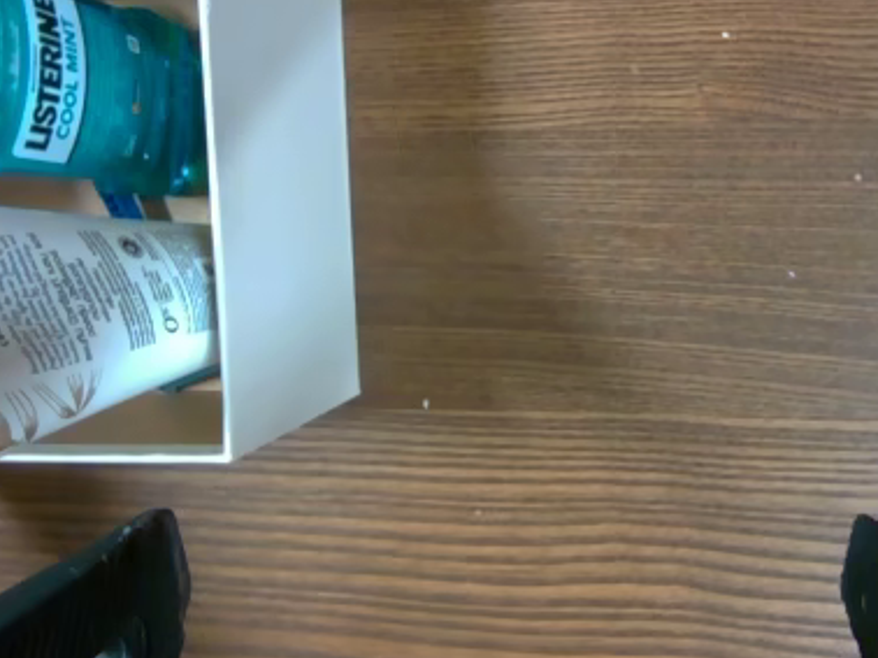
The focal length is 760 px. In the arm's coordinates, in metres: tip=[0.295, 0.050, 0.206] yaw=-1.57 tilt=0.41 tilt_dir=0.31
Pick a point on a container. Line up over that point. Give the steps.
Container: at (275, 184)
Going straight down, the gripper lands at: (606, 339)
Gap right in the image ≈ -0.111 m
Gap up in the image ≈ 0.059 m
Image right, in the arm's axes = (cos(yaw), sin(yaw)) = (cos(-1.57), sin(-1.57)) = (0.001, -1.000)
Image up, in the arm's axes = (-sin(yaw), cos(yaw)) = (1.000, 0.001)
Move = gap right × image right + gap up × image up = -0.111 × (0.001, -1.000) + 0.059 × (1.000, 0.001) = (0.059, 0.111) m
Target = tip + move = (0.295, 0.050) + (0.059, 0.111) = (0.354, 0.161) m
Distance to move = √(0.059² + 0.111²) = 0.126 m
Lined up before the move (within 0.02 m)? 0.126 ≥ 0.02, so no
